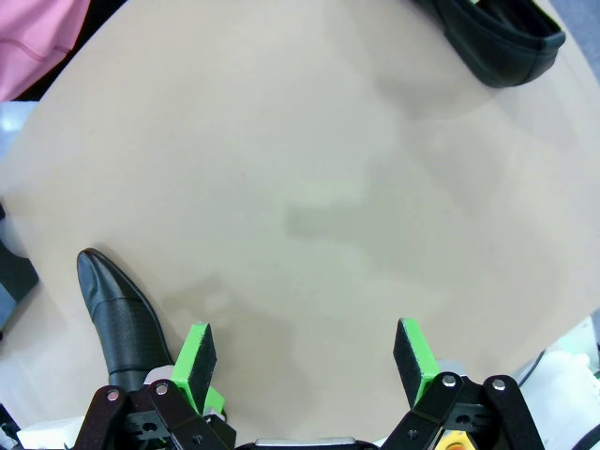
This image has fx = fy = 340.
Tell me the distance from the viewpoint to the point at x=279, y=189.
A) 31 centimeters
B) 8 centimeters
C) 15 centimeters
A) 31 centimeters
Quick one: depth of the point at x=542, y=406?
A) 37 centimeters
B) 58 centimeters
A) 37 centimeters
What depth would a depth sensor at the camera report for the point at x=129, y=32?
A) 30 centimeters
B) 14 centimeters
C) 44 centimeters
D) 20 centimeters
A) 30 centimeters
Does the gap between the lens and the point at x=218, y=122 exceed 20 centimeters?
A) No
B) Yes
B) Yes
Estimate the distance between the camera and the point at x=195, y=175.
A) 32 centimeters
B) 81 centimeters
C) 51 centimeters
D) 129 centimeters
A) 32 centimeters
